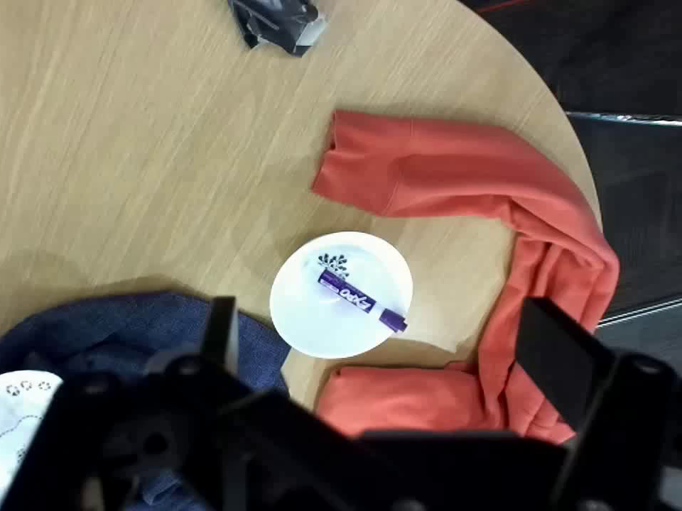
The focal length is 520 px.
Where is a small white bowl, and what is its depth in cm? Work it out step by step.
Position in the image: (305, 323)
Edges: (275, 328), (406, 262)
Size in the image = sqrt((406 - 275)**2 + (328 - 262)**2) = 147 px
Actual size ~ 15.2 cm
Distance from the camera = focal length * actual size / size in the image = 520 * 15.2 / 147 = 53.8 cm
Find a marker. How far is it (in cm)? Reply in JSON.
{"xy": [346, 291], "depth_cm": 55.7}
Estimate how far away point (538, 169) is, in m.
0.524
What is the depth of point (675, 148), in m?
1.478
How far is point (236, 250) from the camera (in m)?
0.560
